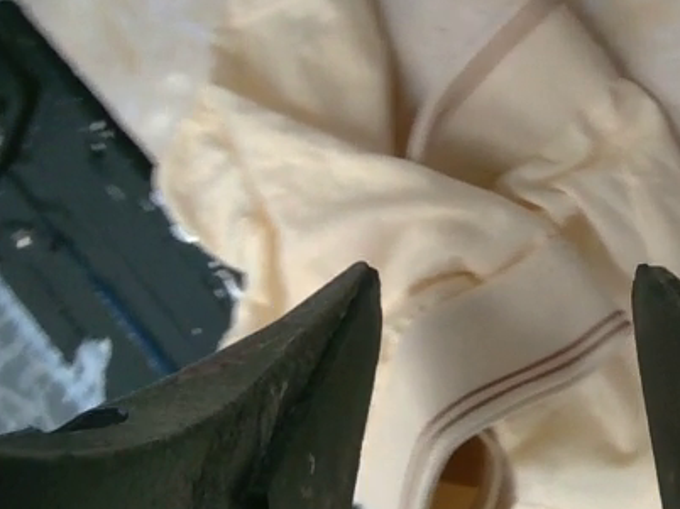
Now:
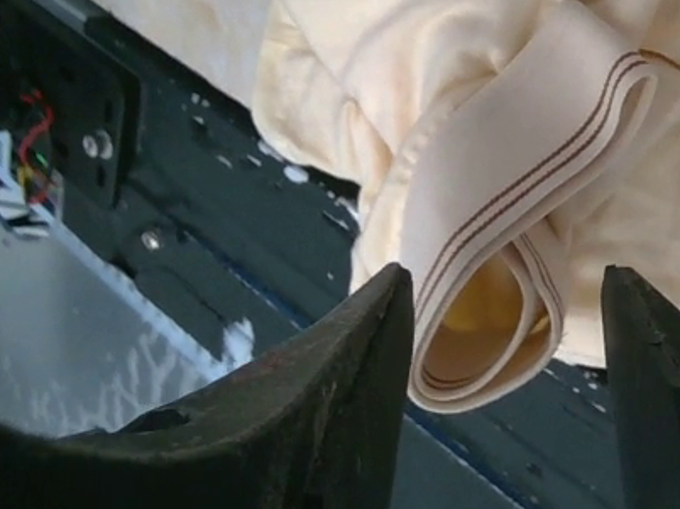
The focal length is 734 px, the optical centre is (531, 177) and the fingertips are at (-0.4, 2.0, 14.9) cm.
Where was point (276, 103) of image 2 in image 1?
[181, 176]
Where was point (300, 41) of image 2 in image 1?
[218, 130]
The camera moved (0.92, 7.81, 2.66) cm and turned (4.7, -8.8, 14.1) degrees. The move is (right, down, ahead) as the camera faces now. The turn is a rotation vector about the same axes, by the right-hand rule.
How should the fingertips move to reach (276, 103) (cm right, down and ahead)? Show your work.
In image 1: (181, 176)
Lens distortion: small
Without the rotation = (181, 176) rotated by (-4.7, 8.8, -14.1) degrees = (325, 302)
Parallax in y = 302 - 103 = 199 px
Pixels from centre = 302 - 177 = 125 px
Depth = (focal length * move down - pixels from centre * move ahead) / parallax = (734 * 7.81 - 125 * 2.66) / 199 = (5732.54 - 332.5) / 199 = 5400.04 / 199 = 27.1 cm
Right of the camera = (x - centre x) * depth / focal length = (276 - 531) * 27.1 / 734 = -9.4 cm
Down from the camera = (y - centre y) * depth / focal length = (103 - 177) * 27.1 / 734 = -2.7 cm
From the fingertips = (right, down, depth) - fingertips = (-9.4, -2.7, 27.1) - (-0.4, 2.0, 14.9) = (-9.0, -4.7, 12.2) cm
Between the fingers? no
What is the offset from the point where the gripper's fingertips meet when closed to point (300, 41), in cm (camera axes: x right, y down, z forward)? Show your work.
In image 1: (218, 130)
Lens distortion: small
Without the rotation = (218, 130) rotated by (-4.7, 8.8, -14.1) degrees = (348, 251)
Parallax in y = 251 - 41 = 210 px
Pixels from centre = 251 - 177 = 74 px
Depth = (focal length * move down - pixels from centre * move ahead) / parallax = (734 * 7.81 - 74 * 2.66) / 210 = (5732.54 - 196.84) / 210 = 5535.7 / 210 = 26.4 cm
Right of the camera = (x - centre x) * depth / focal length = (300 - 531) * 26.4 / 734 = -8.3 cm
Down from the camera = (y - centre y) * depth / focal length = (41 - 177) * 26.4 / 734 = -4.9 cm
From the fingertips = (right, down, depth) - fingertips = (-8.3, -4.9, 26.4) - (-0.4, 2.0, 14.9) = (-7.9, -6.9, 11.5) cm
Between the fingers? no
